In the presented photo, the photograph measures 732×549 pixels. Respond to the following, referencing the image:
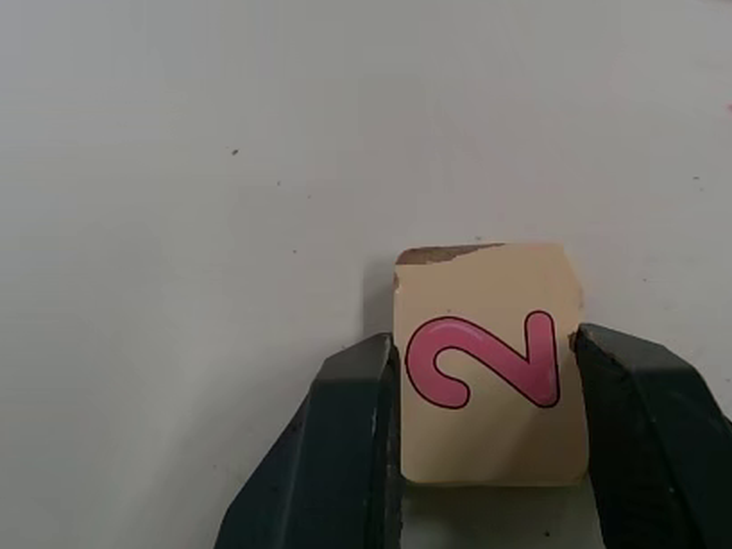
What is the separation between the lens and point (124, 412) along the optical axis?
10.2 cm

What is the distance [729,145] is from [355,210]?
6.6 cm

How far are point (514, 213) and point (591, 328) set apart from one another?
1.05 inches

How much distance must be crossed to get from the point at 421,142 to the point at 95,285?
0.058 m

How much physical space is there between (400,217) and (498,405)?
0.037 meters

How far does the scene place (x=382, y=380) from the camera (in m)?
0.083

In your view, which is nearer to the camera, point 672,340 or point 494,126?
point 672,340

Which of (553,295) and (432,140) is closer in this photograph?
(553,295)

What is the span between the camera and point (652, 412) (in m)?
0.070

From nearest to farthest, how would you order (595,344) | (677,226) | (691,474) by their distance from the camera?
1. (691,474)
2. (595,344)
3. (677,226)

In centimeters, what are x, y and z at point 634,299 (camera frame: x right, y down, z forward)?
(4.2, 0.4, 10.6)

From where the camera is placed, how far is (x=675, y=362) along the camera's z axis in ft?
0.259

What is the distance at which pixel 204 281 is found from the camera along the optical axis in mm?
112

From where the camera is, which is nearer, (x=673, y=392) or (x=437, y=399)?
(x=673, y=392)

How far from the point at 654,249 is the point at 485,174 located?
30mm

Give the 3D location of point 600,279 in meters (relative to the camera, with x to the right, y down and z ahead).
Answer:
(0.037, 0.001, 0.108)

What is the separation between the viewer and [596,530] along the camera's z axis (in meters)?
0.091

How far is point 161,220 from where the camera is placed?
117 millimetres

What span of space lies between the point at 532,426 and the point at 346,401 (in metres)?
0.028

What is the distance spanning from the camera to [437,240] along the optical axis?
0.113 metres

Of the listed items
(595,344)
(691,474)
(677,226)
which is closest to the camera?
(691,474)

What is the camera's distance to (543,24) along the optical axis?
0.134m

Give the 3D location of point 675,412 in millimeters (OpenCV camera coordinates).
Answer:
(32, 14, 70)
